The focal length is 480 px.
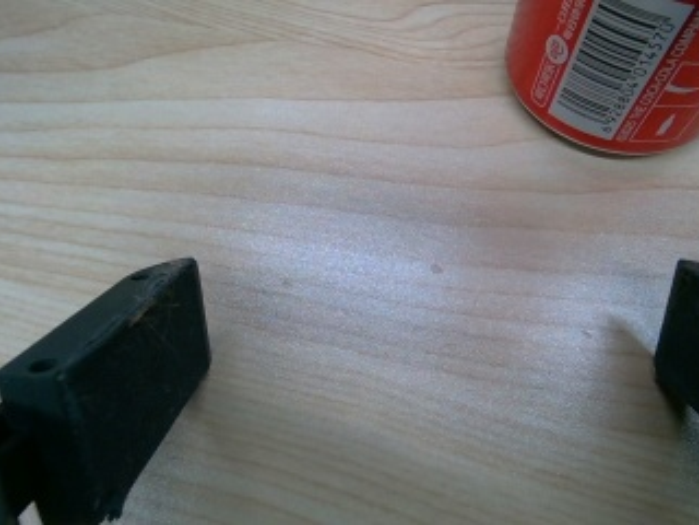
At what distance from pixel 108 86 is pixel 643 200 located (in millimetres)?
143

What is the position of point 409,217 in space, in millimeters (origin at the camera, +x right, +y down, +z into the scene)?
(14, -11, 111)

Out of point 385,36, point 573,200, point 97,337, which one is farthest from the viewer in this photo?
point 385,36

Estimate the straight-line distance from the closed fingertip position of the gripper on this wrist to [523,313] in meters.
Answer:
0.023

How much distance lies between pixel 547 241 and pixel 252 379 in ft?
0.233

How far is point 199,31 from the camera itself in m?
0.143

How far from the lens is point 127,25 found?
0.481 ft

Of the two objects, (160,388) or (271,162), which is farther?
(271,162)

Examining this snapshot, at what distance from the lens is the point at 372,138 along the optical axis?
0.398ft

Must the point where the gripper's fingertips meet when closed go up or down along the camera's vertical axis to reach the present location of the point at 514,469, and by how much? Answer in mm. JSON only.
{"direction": "down", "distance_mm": 32}

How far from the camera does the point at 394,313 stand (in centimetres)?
10.1

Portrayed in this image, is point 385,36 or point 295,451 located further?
point 385,36

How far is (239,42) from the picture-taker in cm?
14.0

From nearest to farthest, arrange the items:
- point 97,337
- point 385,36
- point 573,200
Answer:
point 97,337 < point 573,200 < point 385,36

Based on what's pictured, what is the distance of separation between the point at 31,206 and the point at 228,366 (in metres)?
0.065

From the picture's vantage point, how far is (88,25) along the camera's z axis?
0.148 meters

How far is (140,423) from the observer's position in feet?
0.229

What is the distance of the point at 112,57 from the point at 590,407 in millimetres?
153

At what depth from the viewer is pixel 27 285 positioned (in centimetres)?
11.1

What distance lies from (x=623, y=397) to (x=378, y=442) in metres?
0.049

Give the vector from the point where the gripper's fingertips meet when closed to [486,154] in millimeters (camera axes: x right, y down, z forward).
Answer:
(16, -34, 5)

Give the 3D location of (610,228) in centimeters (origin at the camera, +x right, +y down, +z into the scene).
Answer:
(6.1, -0.8, 10.5)

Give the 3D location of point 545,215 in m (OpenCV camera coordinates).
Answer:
(0.046, -0.011, 0.108)

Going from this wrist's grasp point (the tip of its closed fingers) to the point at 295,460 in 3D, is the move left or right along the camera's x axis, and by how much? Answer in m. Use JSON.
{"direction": "left", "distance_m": 0.029}

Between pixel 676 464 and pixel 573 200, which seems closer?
pixel 676 464

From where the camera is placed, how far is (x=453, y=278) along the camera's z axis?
4.07 inches

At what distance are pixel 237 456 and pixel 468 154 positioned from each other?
0.086m
